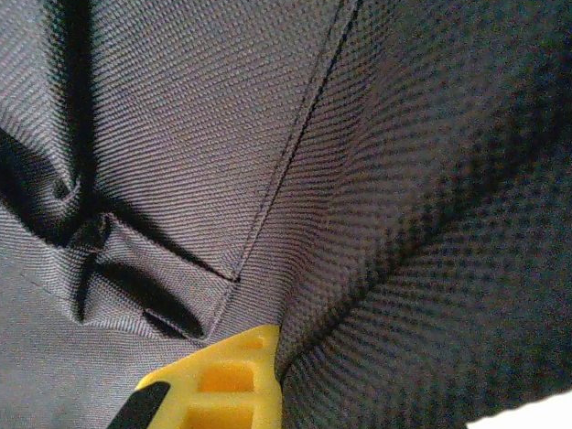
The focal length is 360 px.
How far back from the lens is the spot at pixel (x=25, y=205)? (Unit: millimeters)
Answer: 115 mm
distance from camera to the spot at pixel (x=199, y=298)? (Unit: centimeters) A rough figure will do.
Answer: 12 cm
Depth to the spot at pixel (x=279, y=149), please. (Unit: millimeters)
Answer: 90 mm
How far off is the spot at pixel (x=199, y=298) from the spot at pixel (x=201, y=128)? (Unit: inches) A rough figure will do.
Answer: 2 in
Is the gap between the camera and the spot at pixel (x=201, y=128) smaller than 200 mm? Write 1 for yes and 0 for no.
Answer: 1
